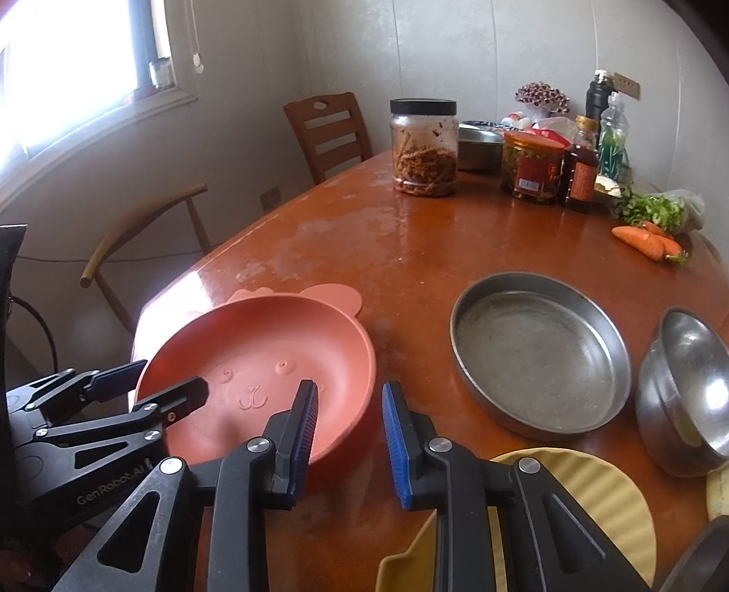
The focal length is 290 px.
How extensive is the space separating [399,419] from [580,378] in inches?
6.13

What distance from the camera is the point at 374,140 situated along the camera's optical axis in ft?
4.06

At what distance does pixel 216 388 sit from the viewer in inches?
6.84

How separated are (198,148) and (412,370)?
1061mm

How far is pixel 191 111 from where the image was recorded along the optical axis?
736 millimetres

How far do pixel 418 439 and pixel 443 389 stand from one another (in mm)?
96

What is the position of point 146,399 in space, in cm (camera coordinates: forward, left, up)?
(11.2, 11.1, -5.1)

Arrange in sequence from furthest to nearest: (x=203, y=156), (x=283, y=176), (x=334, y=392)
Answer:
(x=283, y=176) → (x=203, y=156) → (x=334, y=392)

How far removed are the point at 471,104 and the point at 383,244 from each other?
1.03 m

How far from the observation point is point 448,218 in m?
0.34

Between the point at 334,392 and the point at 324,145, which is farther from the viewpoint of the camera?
the point at 324,145

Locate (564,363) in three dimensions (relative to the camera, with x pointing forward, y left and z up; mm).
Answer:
(170, -143, -45)

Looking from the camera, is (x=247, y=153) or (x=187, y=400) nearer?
(x=187, y=400)

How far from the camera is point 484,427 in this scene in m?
0.15

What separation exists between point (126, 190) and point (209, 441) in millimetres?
908

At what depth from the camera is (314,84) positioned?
1146 mm

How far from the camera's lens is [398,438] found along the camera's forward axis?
0.267ft

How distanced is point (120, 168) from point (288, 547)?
1.00m

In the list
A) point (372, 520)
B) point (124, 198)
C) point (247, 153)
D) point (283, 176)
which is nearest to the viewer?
point (372, 520)

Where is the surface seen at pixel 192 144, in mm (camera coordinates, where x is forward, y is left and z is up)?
(798, 588, 538)

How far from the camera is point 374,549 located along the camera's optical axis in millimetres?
101

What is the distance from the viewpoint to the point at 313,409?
0.344 ft
